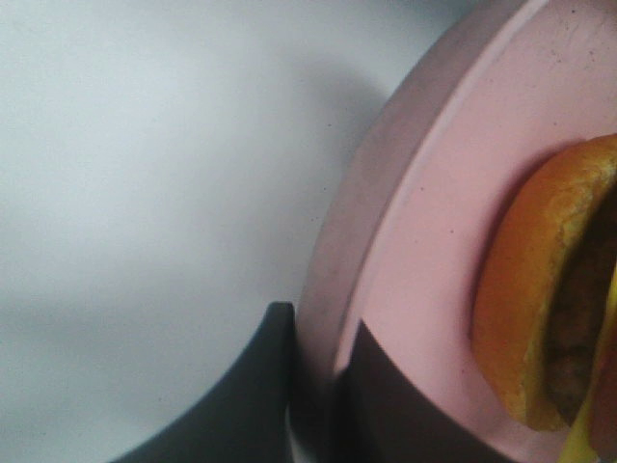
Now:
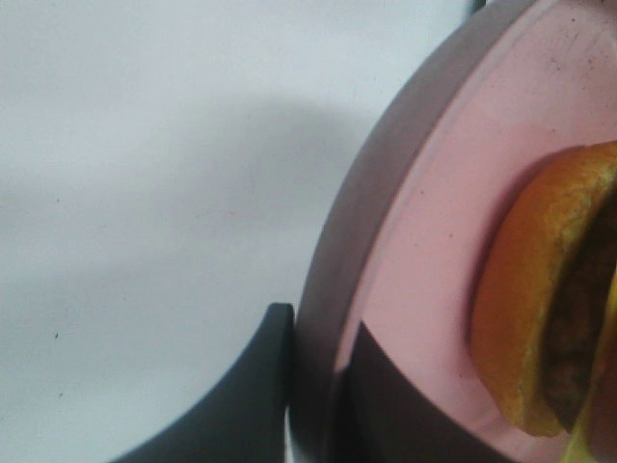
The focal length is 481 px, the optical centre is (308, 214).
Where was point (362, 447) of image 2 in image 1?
on the gripper
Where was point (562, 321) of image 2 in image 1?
moved
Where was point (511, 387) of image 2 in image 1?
moved
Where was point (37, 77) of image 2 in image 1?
out of view
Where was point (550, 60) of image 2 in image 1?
moved
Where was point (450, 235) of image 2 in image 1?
moved
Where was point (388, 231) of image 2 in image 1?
moved
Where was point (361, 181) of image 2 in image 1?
moved
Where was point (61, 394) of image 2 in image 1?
out of view
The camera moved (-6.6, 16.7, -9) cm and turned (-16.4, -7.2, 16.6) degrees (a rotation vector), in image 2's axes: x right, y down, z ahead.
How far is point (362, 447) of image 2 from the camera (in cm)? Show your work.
Same point in image 1: it moves with the camera, so can't triangulate
Depth ≈ 7.0 cm
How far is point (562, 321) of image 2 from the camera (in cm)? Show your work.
Same point in image 1: it moved, so can't triangulate
Depth ≈ 13.6 cm
